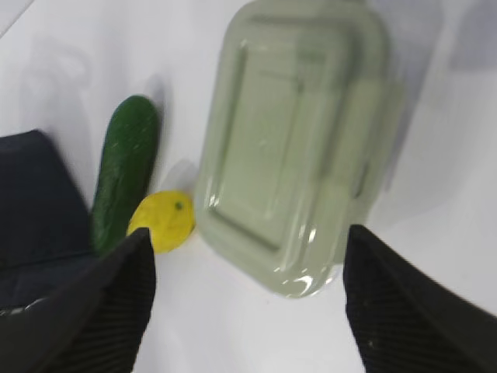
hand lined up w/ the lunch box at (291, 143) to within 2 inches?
Yes
